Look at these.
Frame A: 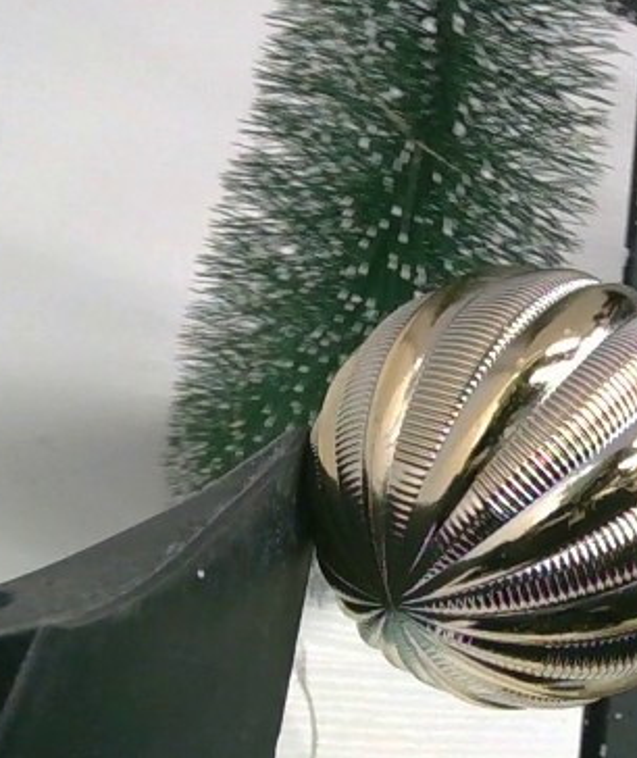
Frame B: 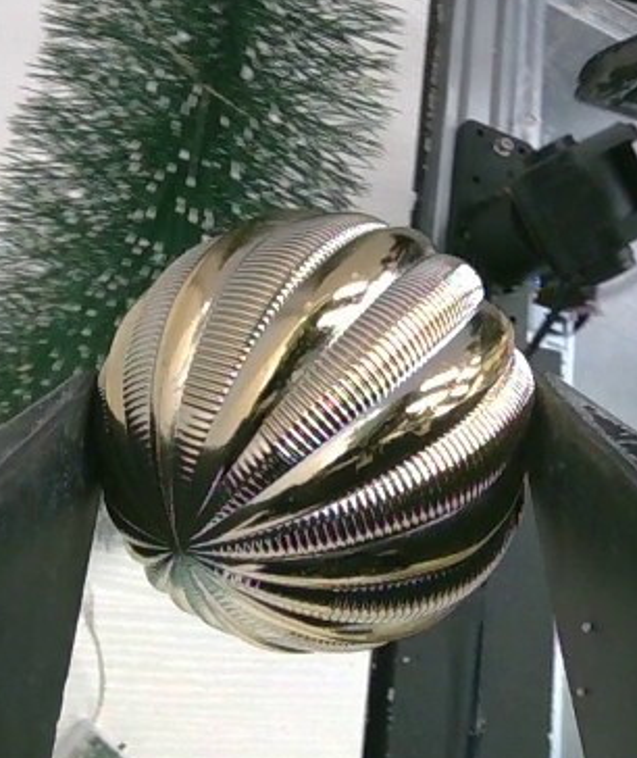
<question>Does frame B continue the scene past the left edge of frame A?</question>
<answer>no</answer>
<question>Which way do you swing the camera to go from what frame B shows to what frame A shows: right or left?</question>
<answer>left</answer>
